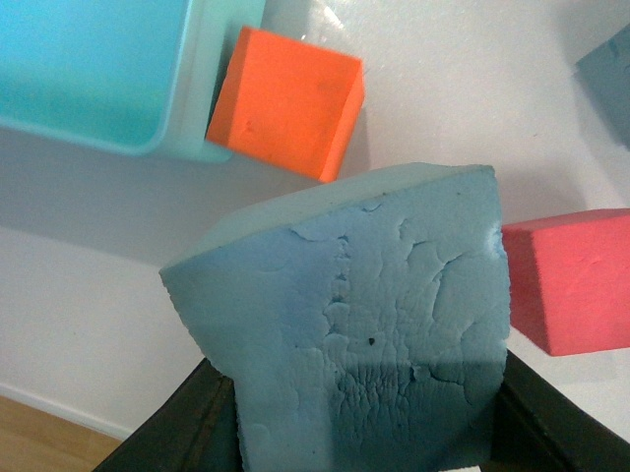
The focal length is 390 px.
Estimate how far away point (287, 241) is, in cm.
7.1
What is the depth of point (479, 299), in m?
0.07
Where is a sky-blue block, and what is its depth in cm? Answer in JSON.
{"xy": [374, 286], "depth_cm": 7.3}
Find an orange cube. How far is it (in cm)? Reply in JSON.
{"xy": [286, 103], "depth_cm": 19.0}
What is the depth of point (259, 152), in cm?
19.4
